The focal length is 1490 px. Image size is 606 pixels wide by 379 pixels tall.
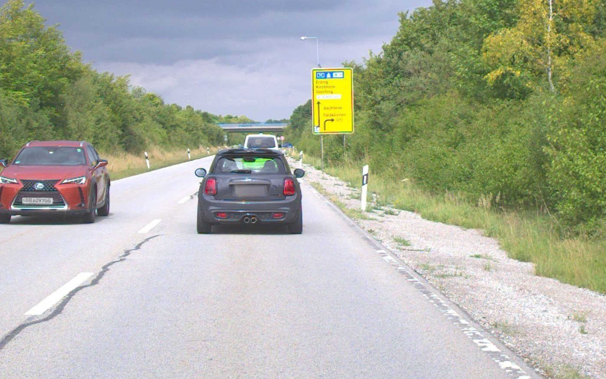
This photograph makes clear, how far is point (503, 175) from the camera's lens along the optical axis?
32.0 meters

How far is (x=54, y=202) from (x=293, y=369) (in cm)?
1872

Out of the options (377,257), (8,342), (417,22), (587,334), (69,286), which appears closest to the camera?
(8,342)

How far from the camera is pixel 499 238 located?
83.5 feet

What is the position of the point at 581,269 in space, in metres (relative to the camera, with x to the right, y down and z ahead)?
(3.47, 0.98, 18.62)

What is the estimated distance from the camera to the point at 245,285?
15.3m

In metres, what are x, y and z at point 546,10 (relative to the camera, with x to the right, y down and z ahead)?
(6.04, -4.41, 36.88)

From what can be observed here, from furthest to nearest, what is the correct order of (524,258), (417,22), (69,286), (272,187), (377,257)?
(417,22), (272,187), (524,258), (377,257), (69,286)

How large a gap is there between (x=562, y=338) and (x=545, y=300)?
3.35 m

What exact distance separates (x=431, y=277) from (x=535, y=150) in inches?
598

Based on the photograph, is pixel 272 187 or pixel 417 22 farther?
pixel 417 22

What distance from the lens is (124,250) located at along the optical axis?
19.9 m

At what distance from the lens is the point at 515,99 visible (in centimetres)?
4257

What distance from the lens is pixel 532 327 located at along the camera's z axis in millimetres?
12705

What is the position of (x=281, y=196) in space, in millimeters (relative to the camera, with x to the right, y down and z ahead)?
(-338, 109, 23203)

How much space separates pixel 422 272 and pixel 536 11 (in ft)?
69.8

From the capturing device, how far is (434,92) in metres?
65.1

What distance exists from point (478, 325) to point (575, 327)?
122 cm

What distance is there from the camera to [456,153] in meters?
43.0

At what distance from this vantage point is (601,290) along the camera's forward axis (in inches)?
669

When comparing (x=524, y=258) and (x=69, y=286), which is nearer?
(x=69, y=286)

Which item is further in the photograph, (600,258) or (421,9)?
(421,9)

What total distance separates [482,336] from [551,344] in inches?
23.5
